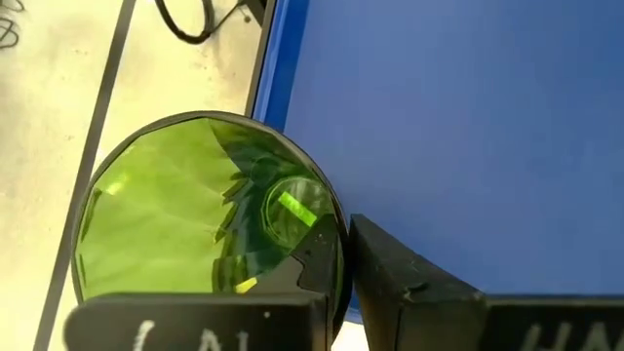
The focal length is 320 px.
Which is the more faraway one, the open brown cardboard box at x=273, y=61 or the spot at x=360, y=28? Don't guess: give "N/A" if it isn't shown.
N/A
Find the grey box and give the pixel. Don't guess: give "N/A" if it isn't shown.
N/A
